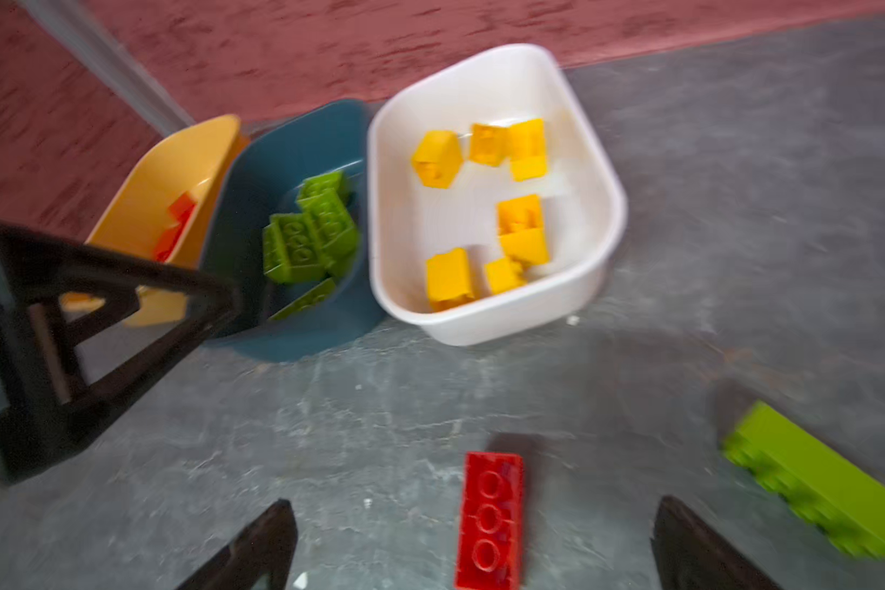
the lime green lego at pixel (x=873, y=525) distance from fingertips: 6.9 inches.
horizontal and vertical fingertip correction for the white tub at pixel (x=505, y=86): 1.5 inches right / 4.4 inches up.
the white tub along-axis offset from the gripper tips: 13.0 inches.
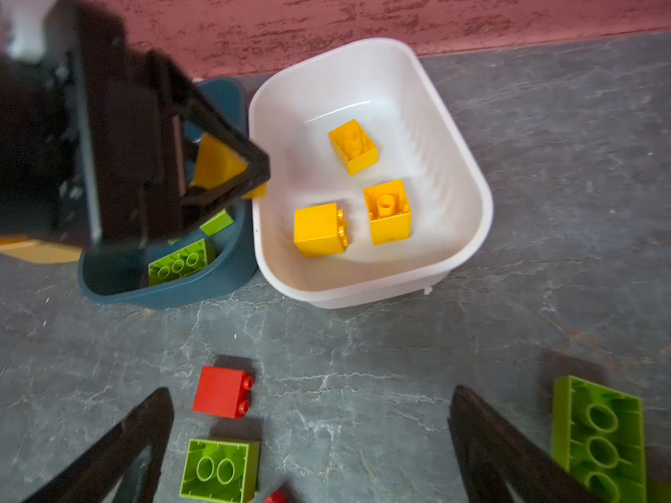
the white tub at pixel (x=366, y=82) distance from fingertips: 12.3 inches.
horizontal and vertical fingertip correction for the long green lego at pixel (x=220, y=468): 2.3 inches left / 5.2 inches down.
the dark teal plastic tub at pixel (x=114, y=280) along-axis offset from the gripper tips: 6.6 inches.
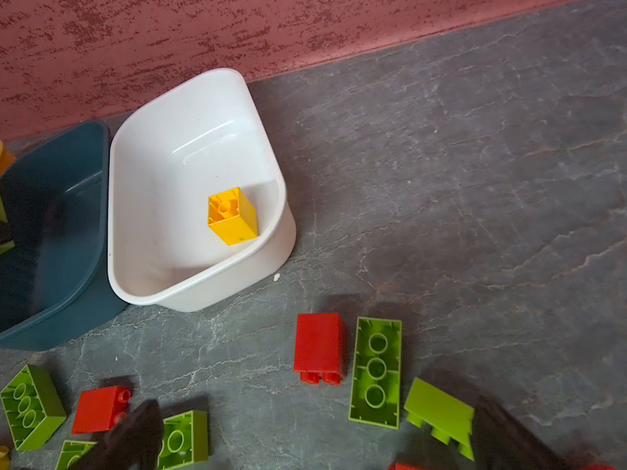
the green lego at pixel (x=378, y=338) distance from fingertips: 5.6 inches.
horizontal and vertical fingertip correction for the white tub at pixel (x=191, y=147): 5.9 inches left / 0.2 inches up.
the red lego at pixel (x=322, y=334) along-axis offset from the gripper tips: 4.4 inches.
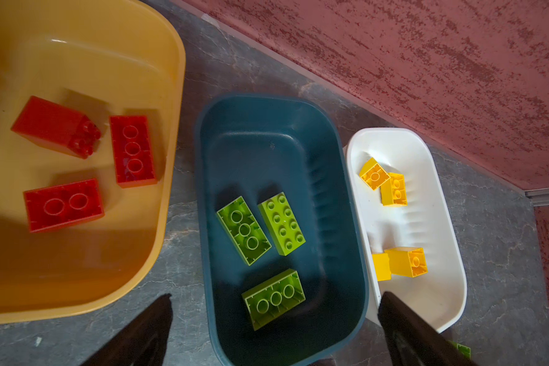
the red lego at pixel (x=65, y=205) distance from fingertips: 7.8 inches.
